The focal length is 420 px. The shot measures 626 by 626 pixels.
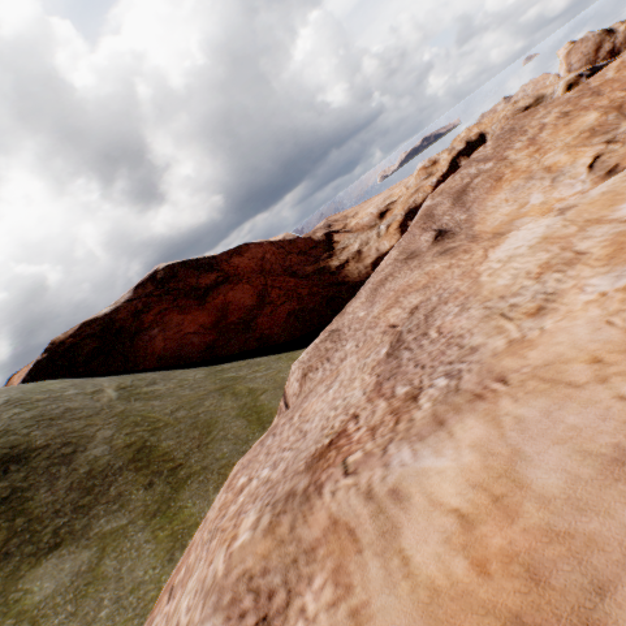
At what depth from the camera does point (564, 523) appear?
12.6 feet

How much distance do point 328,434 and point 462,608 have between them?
3.68 metres

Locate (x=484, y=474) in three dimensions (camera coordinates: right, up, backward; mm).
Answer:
(1959, -1807, -4745)

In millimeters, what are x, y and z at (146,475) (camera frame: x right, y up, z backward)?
(-4477, -4361, -12074)

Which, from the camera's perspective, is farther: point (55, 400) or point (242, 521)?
point (55, 400)

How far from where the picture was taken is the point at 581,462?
13.9ft

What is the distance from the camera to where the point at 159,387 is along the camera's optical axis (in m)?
18.8

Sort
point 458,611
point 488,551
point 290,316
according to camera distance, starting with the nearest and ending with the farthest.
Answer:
1. point 458,611
2. point 488,551
3. point 290,316

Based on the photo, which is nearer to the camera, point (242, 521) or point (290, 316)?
point (242, 521)

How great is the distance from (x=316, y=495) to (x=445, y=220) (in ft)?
47.8

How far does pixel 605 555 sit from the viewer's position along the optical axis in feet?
11.4

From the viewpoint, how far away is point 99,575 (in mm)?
9312

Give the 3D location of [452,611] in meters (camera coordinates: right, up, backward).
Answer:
(1.23, -2.58, -3.77)

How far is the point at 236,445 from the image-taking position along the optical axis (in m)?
12.3

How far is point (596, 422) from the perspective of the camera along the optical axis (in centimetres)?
453

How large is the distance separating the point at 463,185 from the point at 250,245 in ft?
51.7

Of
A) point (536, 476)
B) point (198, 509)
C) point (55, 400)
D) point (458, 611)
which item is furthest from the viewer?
point (55, 400)

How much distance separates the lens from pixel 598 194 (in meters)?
9.16

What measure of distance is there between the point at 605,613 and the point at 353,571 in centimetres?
229

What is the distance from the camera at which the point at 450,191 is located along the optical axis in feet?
64.4

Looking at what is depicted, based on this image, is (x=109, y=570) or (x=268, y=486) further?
(x=109, y=570)

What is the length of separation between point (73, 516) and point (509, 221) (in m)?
15.7

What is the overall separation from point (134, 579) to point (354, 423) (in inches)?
222
